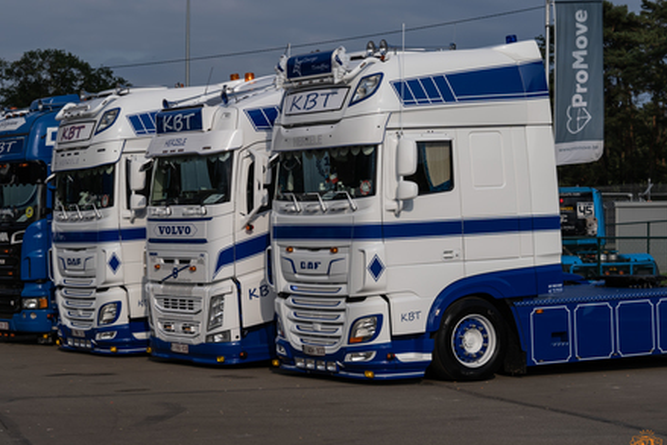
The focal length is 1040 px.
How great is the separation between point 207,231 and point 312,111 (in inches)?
87.3

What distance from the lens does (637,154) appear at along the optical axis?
230 feet

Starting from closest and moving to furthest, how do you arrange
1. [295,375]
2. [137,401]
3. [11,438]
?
[11,438], [137,401], [295,375]

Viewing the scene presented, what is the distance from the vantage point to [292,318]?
41.5ft

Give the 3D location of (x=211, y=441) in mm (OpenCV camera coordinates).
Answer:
(-1048, 1884, 9046)

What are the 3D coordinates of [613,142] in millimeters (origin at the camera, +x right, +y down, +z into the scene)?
(18235, -5254, 67885)

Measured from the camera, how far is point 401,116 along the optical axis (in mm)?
12132

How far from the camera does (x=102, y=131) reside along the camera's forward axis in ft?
52.2

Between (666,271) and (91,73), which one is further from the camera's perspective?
(91,73)

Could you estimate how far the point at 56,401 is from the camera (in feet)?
37.6

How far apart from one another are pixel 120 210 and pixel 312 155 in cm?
414

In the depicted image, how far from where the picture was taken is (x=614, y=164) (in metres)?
70.2

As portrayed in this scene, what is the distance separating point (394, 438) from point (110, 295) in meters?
7.51

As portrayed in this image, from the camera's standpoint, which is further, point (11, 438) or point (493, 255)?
point (493, 255)

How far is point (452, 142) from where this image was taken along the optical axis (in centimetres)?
1234

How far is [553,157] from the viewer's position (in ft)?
42.6

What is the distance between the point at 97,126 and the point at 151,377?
4.50m

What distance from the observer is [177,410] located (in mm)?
10711

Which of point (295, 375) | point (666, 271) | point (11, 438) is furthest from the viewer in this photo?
point (666, 271)

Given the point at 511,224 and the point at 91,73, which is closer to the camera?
the point at 511,224

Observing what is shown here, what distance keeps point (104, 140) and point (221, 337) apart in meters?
4.01

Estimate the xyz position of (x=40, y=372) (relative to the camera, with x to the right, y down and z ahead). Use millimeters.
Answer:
(-3945, 2022, 14089)

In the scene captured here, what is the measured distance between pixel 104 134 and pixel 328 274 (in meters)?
5.44
